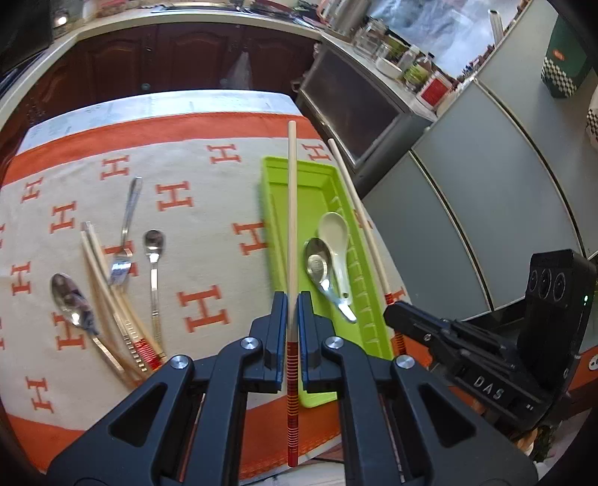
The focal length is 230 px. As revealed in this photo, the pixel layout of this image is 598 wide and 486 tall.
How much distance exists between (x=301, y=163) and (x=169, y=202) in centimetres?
20.4

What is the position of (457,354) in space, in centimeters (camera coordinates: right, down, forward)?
(10.3, 7.5, 10.2)

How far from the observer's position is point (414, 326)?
13.9 centimetres

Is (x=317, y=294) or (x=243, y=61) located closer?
(x=317, y=294)

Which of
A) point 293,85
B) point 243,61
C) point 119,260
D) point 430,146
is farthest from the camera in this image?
point 293,85

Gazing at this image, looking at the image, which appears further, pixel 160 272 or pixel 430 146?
pixel 430 146

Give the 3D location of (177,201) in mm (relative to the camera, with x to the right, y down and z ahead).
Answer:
(-161, -48, 290)

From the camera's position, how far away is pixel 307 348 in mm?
78

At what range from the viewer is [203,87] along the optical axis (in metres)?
0.823

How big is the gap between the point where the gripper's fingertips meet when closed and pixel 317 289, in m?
0.174

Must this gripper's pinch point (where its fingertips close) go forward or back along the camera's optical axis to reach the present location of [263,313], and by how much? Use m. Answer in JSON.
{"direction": "forward", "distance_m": 0.135}

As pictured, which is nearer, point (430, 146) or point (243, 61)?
point (430, 146)

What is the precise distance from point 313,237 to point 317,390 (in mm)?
256

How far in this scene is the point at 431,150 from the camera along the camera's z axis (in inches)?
24.19

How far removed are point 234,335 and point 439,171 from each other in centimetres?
71.6

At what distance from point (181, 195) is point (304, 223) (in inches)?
7.36

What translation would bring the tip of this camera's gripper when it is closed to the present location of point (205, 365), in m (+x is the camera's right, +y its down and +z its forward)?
(-0.031, 0.012, -0.062)

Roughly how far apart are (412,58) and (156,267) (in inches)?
45.10

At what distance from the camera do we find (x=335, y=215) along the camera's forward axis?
32.8 centimetres

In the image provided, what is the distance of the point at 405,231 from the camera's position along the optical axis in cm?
74.5

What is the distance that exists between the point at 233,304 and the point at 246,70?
104.6cm

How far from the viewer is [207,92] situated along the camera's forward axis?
438mm

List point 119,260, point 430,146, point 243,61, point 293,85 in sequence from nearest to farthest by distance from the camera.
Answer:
point 119,260
point 430,146
point 243,61
point 293,85

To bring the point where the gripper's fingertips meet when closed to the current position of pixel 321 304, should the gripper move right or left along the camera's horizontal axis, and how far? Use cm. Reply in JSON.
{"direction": "right", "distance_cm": 3.8}

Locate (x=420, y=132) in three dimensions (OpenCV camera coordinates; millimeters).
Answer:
(459, -370, 680)

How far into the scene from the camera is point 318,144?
46.2 centimetres

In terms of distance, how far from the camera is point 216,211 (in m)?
0.306
